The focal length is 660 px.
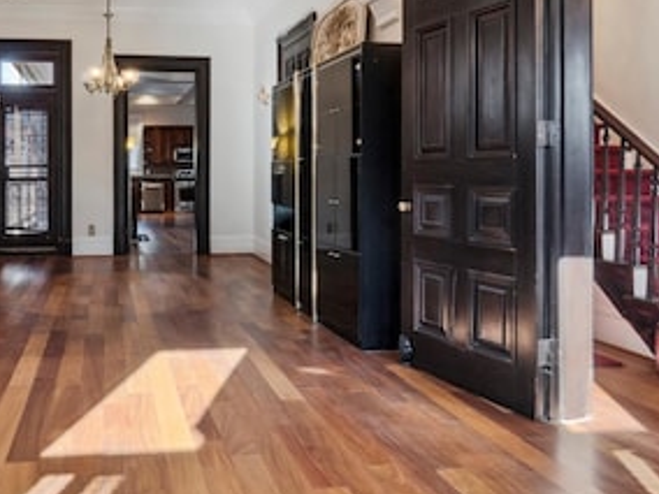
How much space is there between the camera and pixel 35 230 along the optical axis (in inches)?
313

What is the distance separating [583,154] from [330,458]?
165 cm

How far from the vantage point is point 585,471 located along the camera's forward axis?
2.68 metres

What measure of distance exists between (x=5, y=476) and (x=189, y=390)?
1.14 meters

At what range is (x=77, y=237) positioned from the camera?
8068 millimetres

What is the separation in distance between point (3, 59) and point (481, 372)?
7024mm

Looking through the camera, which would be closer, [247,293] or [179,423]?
[179,423]

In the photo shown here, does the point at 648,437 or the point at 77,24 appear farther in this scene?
the point at 77,24

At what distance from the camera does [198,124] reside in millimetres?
8600

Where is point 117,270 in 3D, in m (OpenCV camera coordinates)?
(-2.35, 0.26, 7.03)

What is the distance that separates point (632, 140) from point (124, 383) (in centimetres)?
347

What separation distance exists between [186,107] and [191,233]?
230 inches

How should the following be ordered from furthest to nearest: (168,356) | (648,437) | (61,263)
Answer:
1. (61,263)
2. (168,356)
3. (648,437)

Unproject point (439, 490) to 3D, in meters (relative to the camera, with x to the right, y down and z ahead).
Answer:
(0.33, 0.79, 2.40)

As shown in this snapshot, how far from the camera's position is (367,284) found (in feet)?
14.0

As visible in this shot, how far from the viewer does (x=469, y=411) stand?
10.6 feet

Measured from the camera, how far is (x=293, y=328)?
469 centimetres

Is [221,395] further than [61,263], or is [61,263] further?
[61,263]

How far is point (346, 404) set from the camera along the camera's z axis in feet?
10.5

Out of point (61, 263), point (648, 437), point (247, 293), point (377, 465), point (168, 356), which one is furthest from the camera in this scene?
point (61, 263)

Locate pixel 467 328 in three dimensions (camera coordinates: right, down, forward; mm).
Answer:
(611, 371, 3440)

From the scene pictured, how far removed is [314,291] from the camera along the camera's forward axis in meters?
4.88

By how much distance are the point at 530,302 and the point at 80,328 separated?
284 cm
